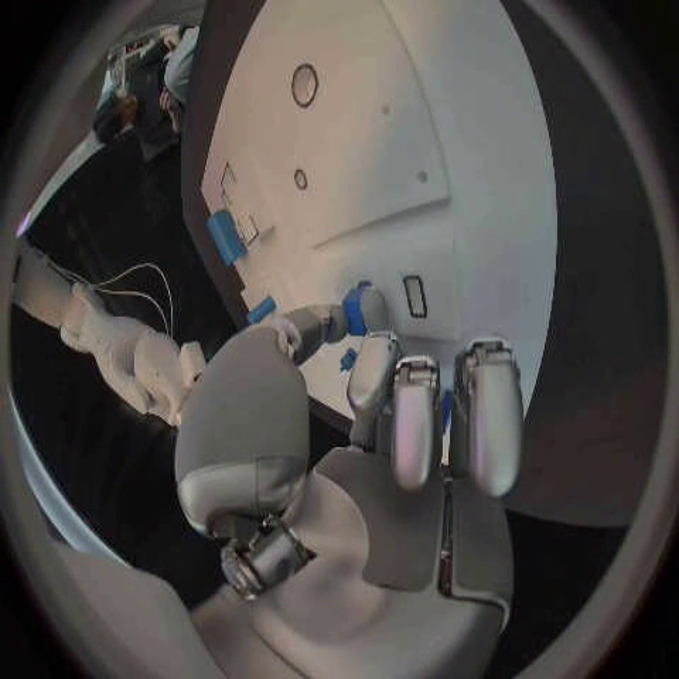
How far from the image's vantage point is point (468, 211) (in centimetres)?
7.2

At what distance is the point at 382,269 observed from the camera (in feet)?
0.386

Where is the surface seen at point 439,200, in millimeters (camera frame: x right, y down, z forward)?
(47, -55, 78)

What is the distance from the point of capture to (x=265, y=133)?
10.8 cm

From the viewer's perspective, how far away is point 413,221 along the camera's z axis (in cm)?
9.2

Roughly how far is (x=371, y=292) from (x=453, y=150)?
0.081m

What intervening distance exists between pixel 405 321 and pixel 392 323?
0.011 meters

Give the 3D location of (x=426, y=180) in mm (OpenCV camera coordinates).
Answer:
(39, -59, 72)

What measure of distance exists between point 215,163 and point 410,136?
0.241 metres

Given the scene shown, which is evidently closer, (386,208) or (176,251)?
(386,208)

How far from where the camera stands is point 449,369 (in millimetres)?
129

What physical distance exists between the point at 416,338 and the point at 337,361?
0.406ft

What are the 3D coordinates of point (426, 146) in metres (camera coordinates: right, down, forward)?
(0.037, -0.069, 0.064)

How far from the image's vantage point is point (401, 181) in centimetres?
8.0

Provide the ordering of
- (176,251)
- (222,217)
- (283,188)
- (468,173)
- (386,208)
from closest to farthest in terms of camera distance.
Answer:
(468,173), (386,208), (283,188), (222,217), (176,251)

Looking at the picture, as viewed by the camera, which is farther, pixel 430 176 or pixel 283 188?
pixel 283 188

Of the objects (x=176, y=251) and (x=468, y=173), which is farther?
(x=176, y=251)

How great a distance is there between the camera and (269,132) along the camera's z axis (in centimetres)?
10.6

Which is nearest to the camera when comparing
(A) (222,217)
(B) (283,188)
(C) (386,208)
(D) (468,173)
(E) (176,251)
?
(D) (468,173)

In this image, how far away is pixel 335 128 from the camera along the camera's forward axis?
0.081m

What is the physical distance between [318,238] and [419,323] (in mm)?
87

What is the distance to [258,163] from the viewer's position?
0.430 ft

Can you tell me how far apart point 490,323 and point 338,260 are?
10.9 centimetres
